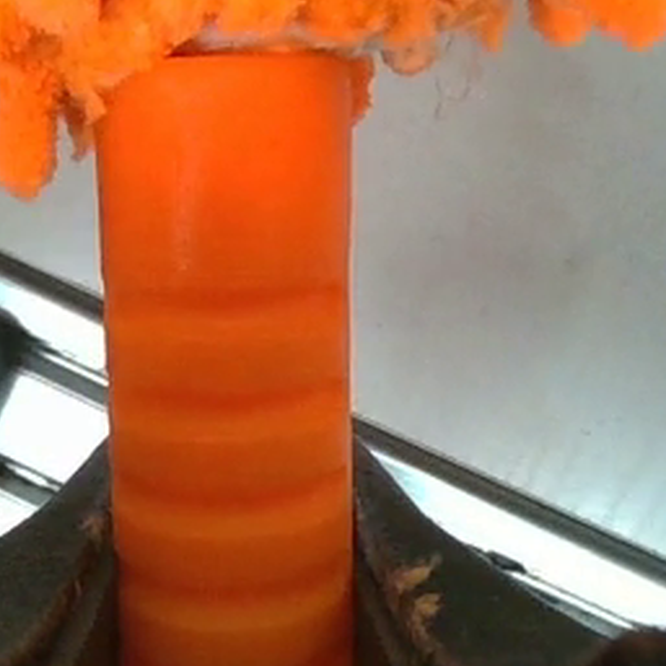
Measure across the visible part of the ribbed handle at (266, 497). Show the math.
Real span ≈ 2.2 cm
Opposite edges: (116, 498), (352, 497)
Apparent span = √((352 − 116)² + (498 − 497)²) = 236 px
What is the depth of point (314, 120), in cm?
8.9
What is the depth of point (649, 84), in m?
0.23
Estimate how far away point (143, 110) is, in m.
0.09
